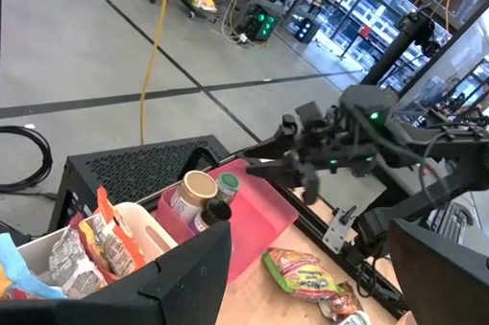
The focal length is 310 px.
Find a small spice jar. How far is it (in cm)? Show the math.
Location: (196, 190)
Endpoints: (175, 211), (208, 176)
Apparent size = sqrt((208 - 175)^2 + (211 - 176)^2) = 48 px
Physical size: about 7.8 cm
Depth = focal length * physical size / apparent size = 310 * 7.8 / 48 = 50.4 cm
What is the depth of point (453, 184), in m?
0.621
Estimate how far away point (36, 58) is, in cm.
189.2
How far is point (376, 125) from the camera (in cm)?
45.3
